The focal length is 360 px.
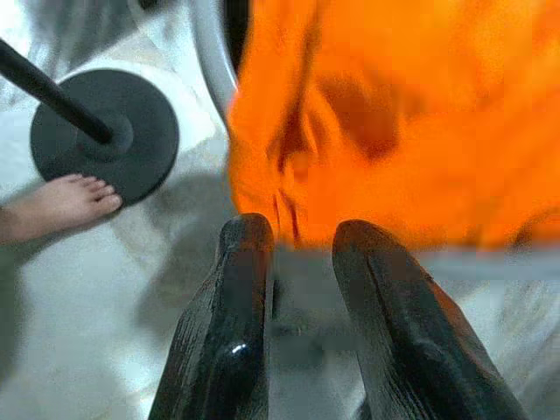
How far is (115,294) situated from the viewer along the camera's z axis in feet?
2.22

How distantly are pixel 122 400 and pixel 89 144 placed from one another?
0.48m

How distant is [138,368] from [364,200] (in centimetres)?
68.4

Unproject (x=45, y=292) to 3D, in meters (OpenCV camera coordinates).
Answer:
(-0.447, 0.160, 0.671)

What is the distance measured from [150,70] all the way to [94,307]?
0.48m

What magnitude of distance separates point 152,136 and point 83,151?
0.13 meters

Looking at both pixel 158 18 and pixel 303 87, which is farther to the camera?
pixel 158 18

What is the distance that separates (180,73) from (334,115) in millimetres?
703

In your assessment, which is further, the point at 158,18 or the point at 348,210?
the point at 158,18

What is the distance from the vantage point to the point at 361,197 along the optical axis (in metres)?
0.13

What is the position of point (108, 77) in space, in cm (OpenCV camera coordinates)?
(-33.9, -25.6, 69.2)

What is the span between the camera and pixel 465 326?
6.4 centimetres

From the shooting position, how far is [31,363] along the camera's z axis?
0.66 meters

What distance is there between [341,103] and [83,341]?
0.72 metres

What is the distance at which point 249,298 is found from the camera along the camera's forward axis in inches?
2.47

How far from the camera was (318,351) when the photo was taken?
0.69m

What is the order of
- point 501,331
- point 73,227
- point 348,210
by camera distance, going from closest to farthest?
point 348,210 < point 73,227 < point 501,331

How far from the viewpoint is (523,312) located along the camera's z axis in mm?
755

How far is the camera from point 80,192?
0.62 metres

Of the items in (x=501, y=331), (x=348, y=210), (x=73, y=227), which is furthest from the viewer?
(x=501, y=331)

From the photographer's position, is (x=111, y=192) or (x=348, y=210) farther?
(x=111, y=192)

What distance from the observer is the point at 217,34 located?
0.16m

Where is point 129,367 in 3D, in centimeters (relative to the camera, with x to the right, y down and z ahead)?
(-28.8, 30.0, 66.7)
